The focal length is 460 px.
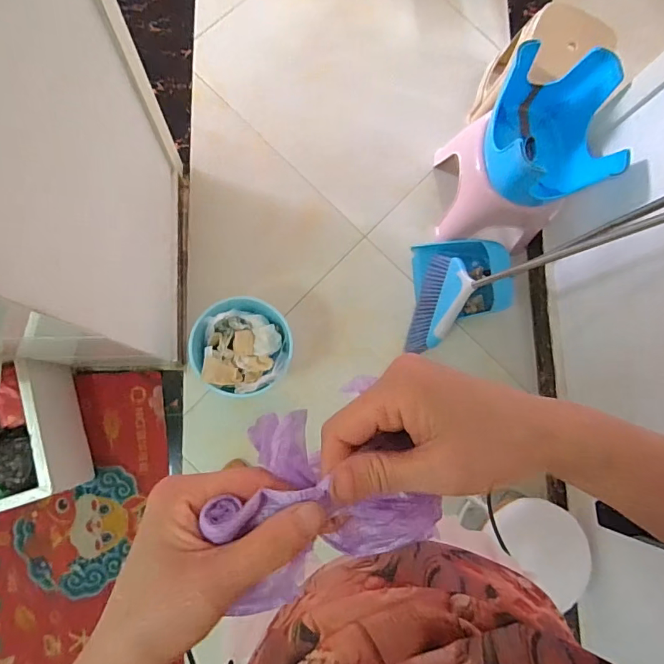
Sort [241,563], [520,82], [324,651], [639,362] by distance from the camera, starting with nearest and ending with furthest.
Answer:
[241,563] → [324,651] → [639,362] → [520,82]

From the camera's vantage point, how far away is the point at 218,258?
1.304 metres

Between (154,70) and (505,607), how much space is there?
152.8 cm

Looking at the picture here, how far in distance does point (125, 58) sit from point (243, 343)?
59.0cm

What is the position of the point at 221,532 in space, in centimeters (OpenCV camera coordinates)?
(-4.9, 8.8, 20.0)

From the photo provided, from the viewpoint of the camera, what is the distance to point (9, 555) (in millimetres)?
1108

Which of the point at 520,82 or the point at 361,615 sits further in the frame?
the point at 520,82

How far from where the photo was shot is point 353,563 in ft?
1.313

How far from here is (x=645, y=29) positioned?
147.6cm

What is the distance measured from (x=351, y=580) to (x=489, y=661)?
0.408 feet

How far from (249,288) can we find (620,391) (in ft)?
3.143

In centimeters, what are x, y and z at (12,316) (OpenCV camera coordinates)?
(-68.0, -3.3, 97.1)

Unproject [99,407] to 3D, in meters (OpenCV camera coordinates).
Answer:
(-0.603, 0.197, 1.184)

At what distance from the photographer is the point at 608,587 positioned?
1.119 m

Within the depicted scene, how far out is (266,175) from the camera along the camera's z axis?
134.0 cm

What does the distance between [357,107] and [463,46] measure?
1.290 ft

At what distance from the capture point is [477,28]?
1.505 meters

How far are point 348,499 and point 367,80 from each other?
155.2 cm

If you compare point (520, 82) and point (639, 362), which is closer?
point (639, 362)

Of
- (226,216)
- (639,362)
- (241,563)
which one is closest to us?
(241,563)

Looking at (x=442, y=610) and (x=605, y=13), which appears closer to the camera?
(x=442, y=610)

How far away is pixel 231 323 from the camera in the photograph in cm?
105.5

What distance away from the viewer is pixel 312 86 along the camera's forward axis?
1438 millimetres
